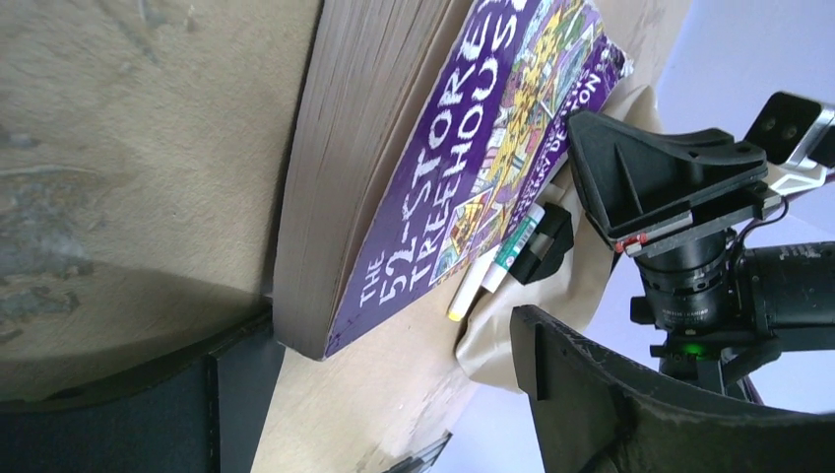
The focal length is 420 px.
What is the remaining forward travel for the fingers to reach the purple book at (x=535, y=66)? Approximately 69 mm
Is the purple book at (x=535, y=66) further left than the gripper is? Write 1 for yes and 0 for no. 0
